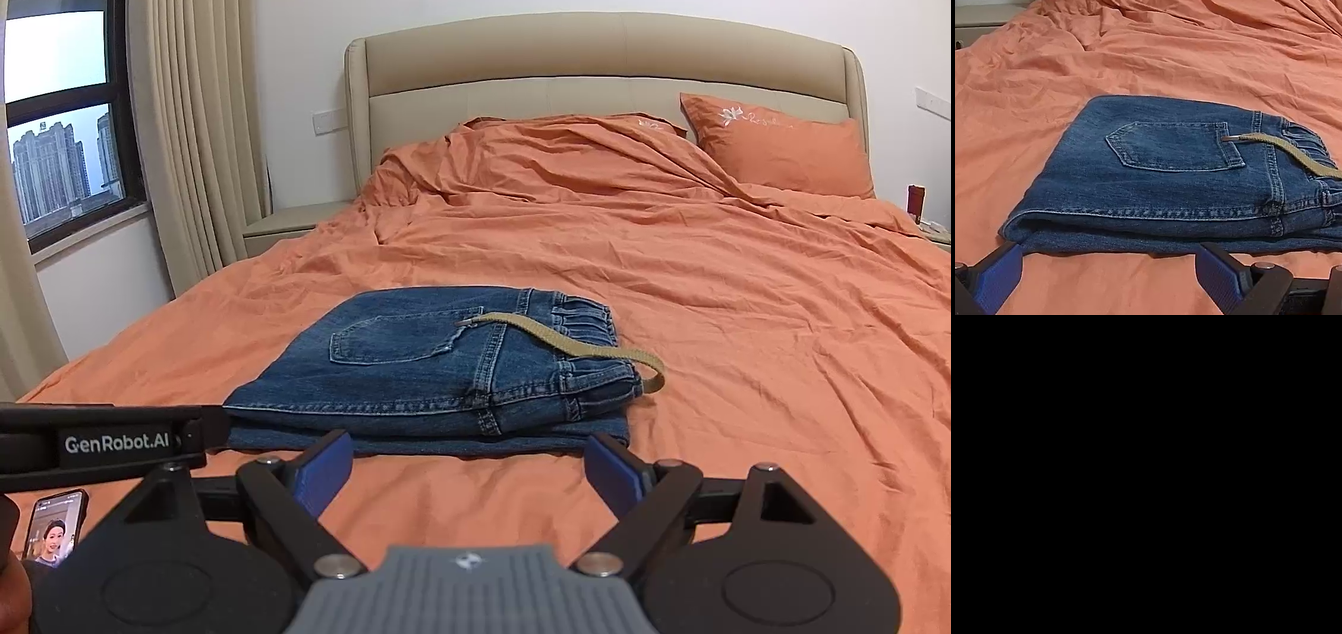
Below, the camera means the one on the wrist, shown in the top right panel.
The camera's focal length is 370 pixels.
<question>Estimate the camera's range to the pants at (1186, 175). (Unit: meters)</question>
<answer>Around 0.320m.</answer>
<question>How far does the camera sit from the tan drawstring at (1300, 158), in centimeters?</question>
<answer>The tan drawstring at (1300, 158) sits about 35.5cm away.</answer>
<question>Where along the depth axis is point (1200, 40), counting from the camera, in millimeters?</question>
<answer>I'd estimate 770mm.</answer>
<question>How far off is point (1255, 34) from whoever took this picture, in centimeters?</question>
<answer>I'd estimate 91.5cm.</answer>
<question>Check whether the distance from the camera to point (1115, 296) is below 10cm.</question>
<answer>no</answer>
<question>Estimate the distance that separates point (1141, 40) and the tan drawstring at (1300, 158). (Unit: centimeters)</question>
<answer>Looks like 51.2cm.</answer>
